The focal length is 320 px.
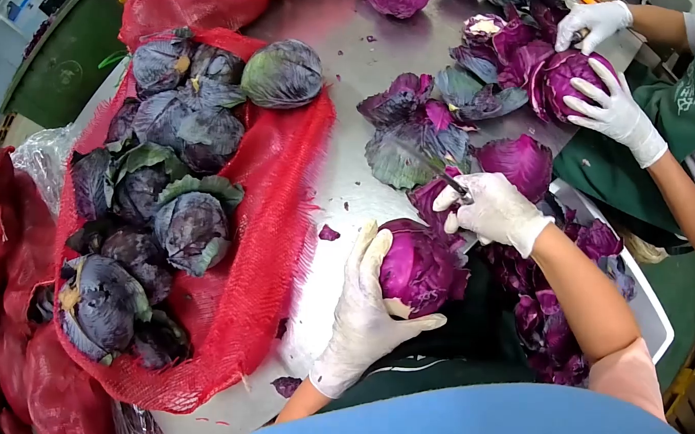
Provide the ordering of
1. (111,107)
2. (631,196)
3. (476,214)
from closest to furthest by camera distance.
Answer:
1. (476,214)
2. (631,196)
3. (111,107)

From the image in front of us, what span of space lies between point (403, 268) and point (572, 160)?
45.6 centimetres

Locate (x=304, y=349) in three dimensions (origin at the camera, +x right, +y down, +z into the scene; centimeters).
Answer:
(-7.0, 20.5, 45.9)

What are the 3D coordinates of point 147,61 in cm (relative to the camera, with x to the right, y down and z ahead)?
(-37.5, -28.8, 44.4)

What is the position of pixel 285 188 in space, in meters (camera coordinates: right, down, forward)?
(-0.097, -0.045, 0.482)

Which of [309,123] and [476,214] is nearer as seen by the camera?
[476,214]

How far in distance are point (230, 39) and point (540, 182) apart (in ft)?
1.97

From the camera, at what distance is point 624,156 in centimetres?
41.9

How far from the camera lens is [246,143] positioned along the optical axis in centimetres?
52.6

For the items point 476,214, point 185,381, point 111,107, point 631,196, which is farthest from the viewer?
point 111,107

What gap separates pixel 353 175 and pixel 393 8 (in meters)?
0.37

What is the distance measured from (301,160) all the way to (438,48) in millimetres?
338

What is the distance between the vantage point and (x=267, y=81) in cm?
47.5

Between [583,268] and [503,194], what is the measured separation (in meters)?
0.12

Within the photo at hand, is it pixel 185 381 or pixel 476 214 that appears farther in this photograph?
pixel 185 381

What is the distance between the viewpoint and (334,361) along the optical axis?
335 millimetres

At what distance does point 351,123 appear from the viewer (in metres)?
0.54

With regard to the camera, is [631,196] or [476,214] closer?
[476,214]

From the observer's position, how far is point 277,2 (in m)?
0.70

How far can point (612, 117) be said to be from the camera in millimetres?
328

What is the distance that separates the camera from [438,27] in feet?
1.83

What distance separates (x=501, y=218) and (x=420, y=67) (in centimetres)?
34.6

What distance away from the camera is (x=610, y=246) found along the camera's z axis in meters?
0.52
